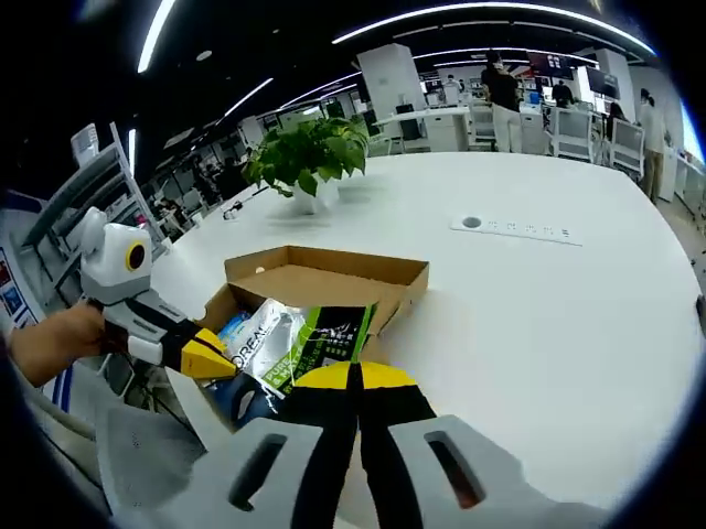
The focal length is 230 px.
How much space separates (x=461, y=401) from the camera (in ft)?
0.647

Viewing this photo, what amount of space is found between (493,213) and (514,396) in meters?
0.387

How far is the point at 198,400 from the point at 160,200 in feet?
21.693

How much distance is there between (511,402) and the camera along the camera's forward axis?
17.1 cm

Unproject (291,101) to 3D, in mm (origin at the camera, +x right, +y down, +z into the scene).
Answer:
(-1726, -4404, 5196)

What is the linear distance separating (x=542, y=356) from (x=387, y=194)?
1.910ft

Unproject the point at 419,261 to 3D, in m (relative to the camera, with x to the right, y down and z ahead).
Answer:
(0.094, 0.002, 0.324)

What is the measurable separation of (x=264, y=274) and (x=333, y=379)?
1.163 ft

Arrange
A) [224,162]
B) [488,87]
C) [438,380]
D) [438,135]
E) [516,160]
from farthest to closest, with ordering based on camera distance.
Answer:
[224,162]
[438,135]
[488,87]
[516,160]
[438,380]

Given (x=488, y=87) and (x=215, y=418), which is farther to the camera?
(x=488, y=87)

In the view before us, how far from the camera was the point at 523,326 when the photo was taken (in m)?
0.233

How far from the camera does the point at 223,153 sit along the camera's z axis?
523.6cm

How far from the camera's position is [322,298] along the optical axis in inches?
12.05

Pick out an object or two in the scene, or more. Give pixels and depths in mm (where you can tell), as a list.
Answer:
- white table (528,320): 236 mm
- open brown cardboard shoe box (330,267): 416 mm
- flat cable plate (513,228)
- blue wipes pack (231,327)
- potted plant (309,154): 568 mm

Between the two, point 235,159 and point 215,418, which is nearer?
point 215,418

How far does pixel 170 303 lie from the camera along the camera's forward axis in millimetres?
579

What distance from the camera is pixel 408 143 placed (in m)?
4.332

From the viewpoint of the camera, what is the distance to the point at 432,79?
4.454m
